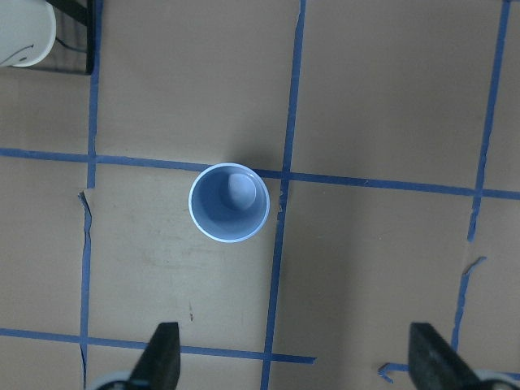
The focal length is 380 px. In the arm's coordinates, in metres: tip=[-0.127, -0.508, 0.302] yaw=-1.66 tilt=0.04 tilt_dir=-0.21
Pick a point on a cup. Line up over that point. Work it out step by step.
Cup: pixel (228, 202)
Spot straight below the gripper: (273, 224)
Error right in the picture ~ -0.055 m
Error up in the picture ~ 0.029 m
Picture right, in the arm's axes = (cos(yaw), sin(yaw)) = (cos(-1.66), sin(-1.66)) = (-0.089, -0.996)
Picture up, in the arm's axes = (-sin(yaw), cos(yaw)) = (0.996, -0.089)
Move = error right * picture right + error up * picture up = -0.055 * (-0.089, -0.996) + 0.029 * (0.996, -0.089) = (0.034, 0.052) m
New position = tip + move = (-0.127, -0.508) + (0.034, 0.052) = (-0.093, -0.456) m
Length of the move = sqrt(0.034**2 + 0.052**2) = 0.062 m
Lined up before the move (within 0.02 m)? 0.062 >= 0.02, so no
